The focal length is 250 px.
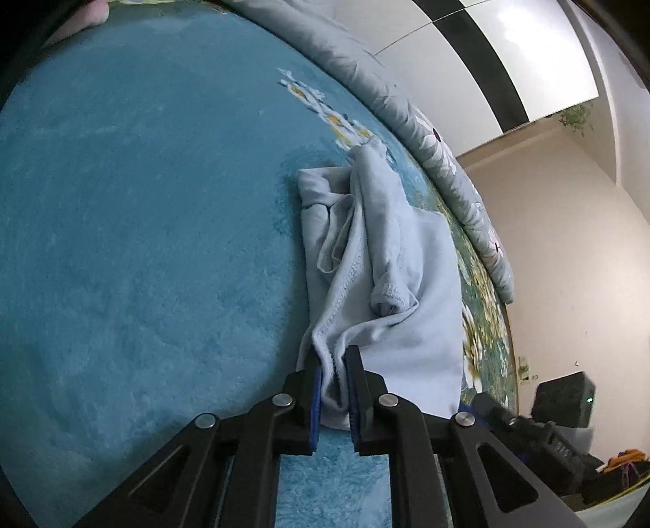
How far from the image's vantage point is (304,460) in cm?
9.5

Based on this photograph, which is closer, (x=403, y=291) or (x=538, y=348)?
(x=403, y=291)

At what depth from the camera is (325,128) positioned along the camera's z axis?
24.7cm

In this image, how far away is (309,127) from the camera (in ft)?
0.721

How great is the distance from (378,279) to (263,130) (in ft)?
0.485

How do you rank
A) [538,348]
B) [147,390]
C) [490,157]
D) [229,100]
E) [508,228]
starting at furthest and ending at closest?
[490,157] → [508,228] → [538,348] → [229,100] → [147,390]

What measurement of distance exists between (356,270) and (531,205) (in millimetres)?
2737

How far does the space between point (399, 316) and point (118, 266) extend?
0.132 m

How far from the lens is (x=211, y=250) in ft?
0.347

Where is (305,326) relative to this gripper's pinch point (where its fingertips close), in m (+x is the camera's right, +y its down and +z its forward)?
(-0.012, -0.013, -0.001)

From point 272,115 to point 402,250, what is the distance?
0.167 m

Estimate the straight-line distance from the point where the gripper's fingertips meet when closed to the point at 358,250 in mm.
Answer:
56

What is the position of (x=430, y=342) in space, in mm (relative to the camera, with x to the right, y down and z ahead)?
(60, 34, 135)

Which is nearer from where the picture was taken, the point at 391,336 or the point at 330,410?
the point at 330,410

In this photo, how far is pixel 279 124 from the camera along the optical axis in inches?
7.28

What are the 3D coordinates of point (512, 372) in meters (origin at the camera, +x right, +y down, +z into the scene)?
(0.680, 0.321, 0.696)

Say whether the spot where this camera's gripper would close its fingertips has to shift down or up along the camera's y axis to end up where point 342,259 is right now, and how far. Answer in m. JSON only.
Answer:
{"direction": "up", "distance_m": 0.048}

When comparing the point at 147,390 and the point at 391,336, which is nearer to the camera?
the point at 147,390

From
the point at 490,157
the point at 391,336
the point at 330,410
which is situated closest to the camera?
the point at 330,410

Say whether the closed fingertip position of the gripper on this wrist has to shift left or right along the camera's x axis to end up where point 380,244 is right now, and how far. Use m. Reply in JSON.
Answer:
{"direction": "right", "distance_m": 0.029}

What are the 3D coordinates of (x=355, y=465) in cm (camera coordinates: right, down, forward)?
(1.5, 9.9, 11.1)

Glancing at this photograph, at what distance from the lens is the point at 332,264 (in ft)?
0.458

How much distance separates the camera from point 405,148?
481mm

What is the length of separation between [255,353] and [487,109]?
1969 mm

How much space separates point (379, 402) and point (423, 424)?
1.7cm

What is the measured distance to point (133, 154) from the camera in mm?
85

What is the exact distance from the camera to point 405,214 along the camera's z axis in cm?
16.2
